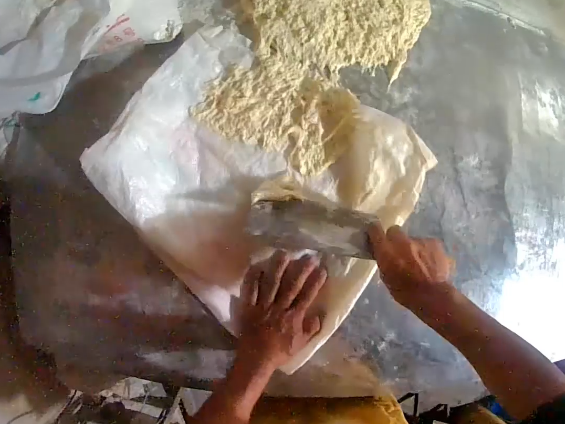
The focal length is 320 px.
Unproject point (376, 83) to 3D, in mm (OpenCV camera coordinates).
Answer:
(150, -214, 489)

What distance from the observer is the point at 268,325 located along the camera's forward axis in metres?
0.462

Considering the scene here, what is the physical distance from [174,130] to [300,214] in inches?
9.06

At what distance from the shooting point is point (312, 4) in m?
0.446

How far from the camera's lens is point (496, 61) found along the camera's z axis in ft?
1.563

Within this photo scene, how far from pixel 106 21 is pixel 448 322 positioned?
63.9cm

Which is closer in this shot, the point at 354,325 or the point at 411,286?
the point at 411,286

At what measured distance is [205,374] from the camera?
19.08 inches

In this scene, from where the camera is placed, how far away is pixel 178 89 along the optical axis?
465 mm

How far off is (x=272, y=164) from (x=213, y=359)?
32.5 centimetres

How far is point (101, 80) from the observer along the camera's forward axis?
49.4 centimetres

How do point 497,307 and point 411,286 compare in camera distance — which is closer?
point 411,286

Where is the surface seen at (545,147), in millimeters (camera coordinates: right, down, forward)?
(524, -136, 483)

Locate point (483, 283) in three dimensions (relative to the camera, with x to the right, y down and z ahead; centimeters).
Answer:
(35.4, 13.1, 48.5)

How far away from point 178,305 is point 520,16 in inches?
34.71

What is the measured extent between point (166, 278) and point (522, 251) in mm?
637

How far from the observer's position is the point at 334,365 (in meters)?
0.479

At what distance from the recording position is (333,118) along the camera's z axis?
47.6 centimetres

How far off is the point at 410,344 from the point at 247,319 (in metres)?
1.066

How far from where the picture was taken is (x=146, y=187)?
42.6 cm
